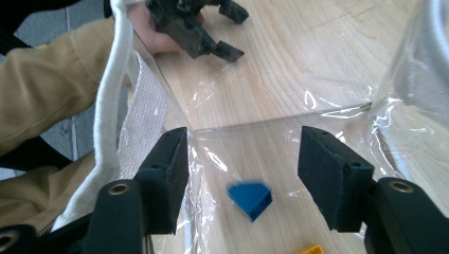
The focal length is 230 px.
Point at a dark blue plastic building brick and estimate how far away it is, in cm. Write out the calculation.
Position in the image: (250, 194)
Opposite edges: (240, 183), (264, 208)
Apparent size = √((264 - 240)² + (208 - 183)²) = 35 px
Real size ≈ 3.8 cm
Depth = focal length · real size / apparent size = 230 · 3.8 / 35 = 25.0 cm
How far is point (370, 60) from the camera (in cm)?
29.4
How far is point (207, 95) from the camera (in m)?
0.316
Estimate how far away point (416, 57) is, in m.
0.095
